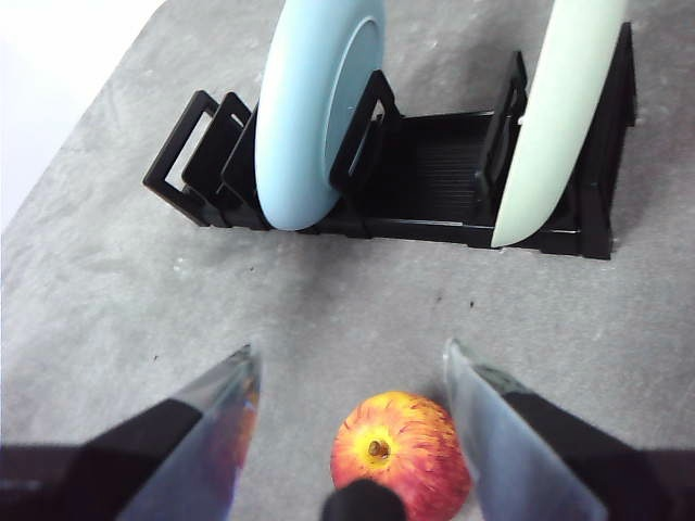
- how should the end effector move to reach the apple @ (x=401, y=449), relative to itself
Report lengths in centimeters. Roughly is fine.
- right by 2 centimetres, down by 11 centimetres and forward by 8 centimetres
